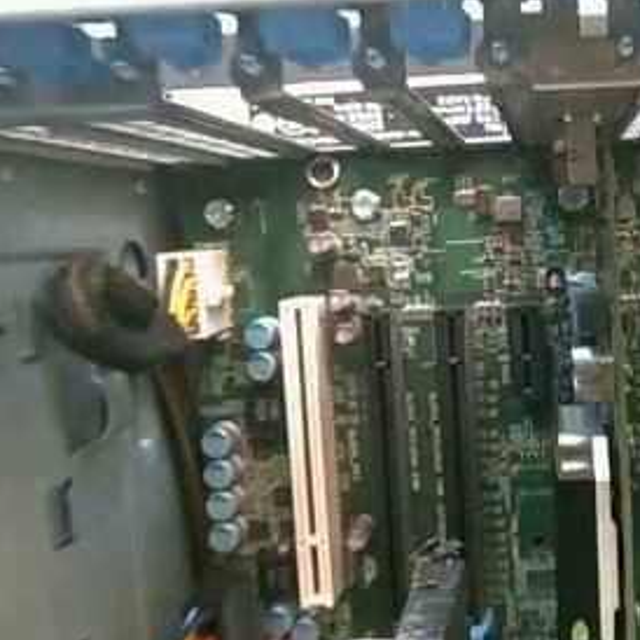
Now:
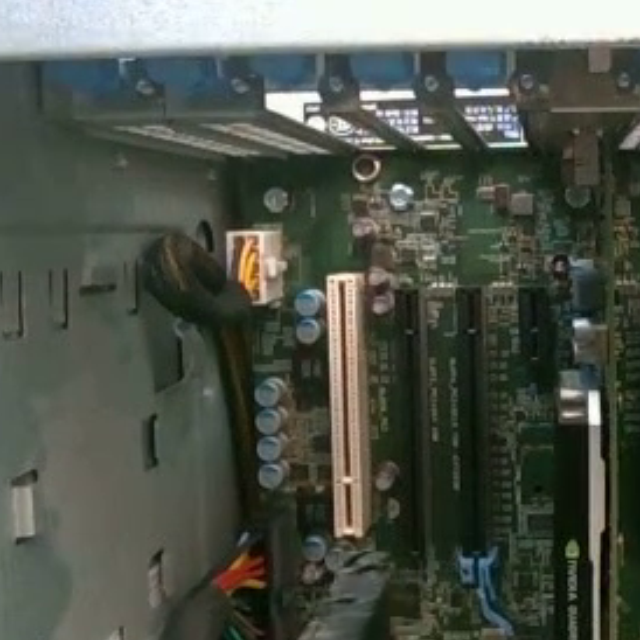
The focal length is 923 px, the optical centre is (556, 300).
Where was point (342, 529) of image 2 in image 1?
[308, 597]
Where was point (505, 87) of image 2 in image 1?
[474, 64]
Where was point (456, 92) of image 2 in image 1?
[415, 74]
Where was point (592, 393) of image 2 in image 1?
[597, 439]
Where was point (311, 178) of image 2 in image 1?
[260, 187]
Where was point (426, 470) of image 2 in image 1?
[405, 524]
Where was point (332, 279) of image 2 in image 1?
[286, 305]
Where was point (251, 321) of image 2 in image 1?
[195, 356]
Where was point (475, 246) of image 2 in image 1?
[454, 260]
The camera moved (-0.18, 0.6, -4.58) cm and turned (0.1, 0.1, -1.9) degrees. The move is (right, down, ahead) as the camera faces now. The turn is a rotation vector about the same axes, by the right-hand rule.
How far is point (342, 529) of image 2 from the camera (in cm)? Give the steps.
Same point in image 1: (308, 597)
Lens distortion: small
With the camera's turn undone = (308, 597) rotated by (-0.1, -0.1, 1.9) degrees = (296, 590)
Disparity in y = 590 - 529 = 61 px
Pixels from centre = 590 - 300 = 290 px
Depth = (focal length · move down - pixels from centre · move ahead) / disparity = (923 · 0.6 - 290 · (-4.58)) / 61 = (553.8 - (-1328.2)) / 61 = 1882 / 61 = 30.9 cm
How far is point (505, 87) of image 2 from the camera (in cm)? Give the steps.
Same point in image 1: (474, 64)
Lens distortion: small
With the camera's turn undone = (474, 64) rotated by (-0.1, -0.1, 1.9) degrees = (480, 63)
Disparity in x = 480 - 505 = -25 px
Pixels from centre = 480 - 556 = -76 px
Depth = (focal length · move right - pixels from centre · move ahead) / disparity = (923 · (-0.18) - (-76) · (-4.58)) / (-25) = (-166.14 - 348.08) / (-25) = -514.22 / (-25) = 20.6 cm
